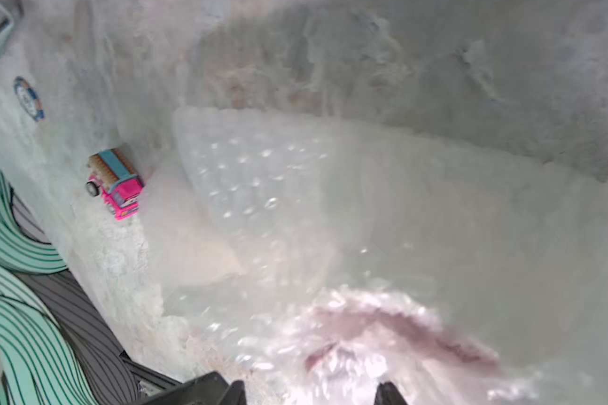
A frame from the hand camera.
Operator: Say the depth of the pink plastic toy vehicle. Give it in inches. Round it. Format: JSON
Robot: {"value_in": 11}
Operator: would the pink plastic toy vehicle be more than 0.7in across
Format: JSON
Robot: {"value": true}
